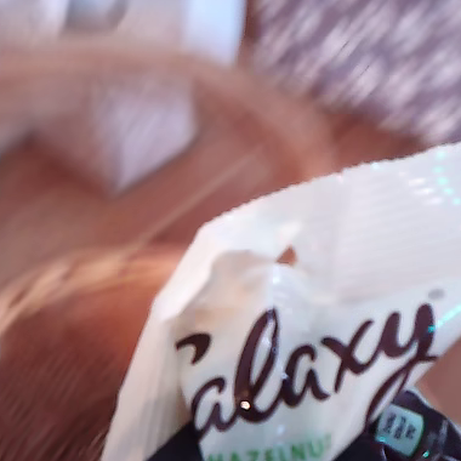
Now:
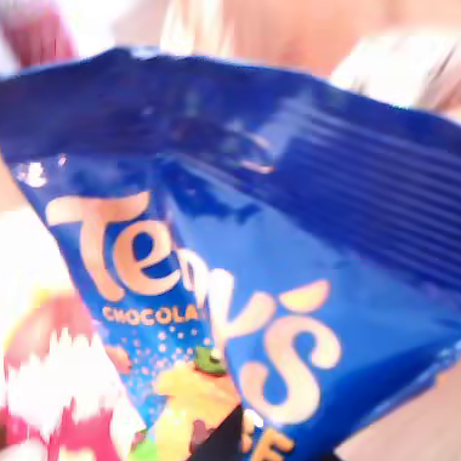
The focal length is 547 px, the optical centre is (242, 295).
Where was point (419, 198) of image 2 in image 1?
moved
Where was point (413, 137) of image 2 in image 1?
moved
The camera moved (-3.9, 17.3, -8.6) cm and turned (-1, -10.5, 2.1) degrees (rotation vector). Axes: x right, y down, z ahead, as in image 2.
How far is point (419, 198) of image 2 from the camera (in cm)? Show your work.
In image 1: it moved, so can't triangulate
Depth by eye ≈ 8.1 cm
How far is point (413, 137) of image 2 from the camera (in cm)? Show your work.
In image 1: it moved, so can't triangulate
Depth by eye ≈ 8.0 cm
